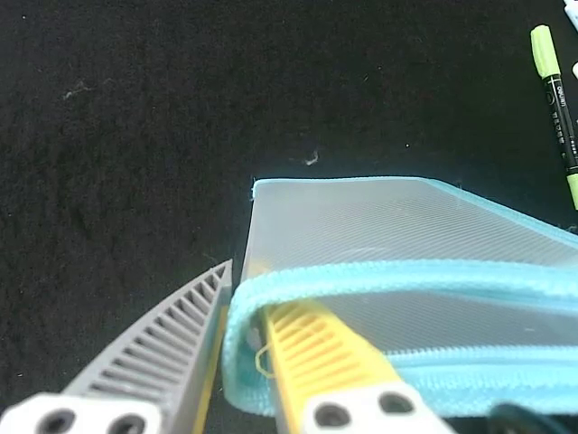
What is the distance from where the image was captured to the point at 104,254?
290 millimetres

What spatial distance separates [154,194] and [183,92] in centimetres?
7.8

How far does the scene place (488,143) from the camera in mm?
289

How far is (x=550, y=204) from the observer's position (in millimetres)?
283

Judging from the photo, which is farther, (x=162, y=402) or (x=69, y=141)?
(x=69, y=141)

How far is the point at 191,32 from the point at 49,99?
11.6cm

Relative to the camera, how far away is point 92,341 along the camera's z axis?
28.2cm

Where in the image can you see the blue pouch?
(389,226)

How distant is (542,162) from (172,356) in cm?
29.1

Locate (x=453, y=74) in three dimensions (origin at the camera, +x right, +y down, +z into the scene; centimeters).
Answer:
(12.5, -9.8, 29.6)

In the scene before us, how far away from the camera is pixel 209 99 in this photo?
30.0cm

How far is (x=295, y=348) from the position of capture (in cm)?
9.4

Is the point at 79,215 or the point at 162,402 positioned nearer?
the point at 162,402

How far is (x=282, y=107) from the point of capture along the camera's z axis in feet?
0.972

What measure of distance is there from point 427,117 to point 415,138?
17 mm

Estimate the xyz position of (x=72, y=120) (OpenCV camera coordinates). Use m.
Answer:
(-0.151, -0.067, 0.303)

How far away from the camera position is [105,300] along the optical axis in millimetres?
286
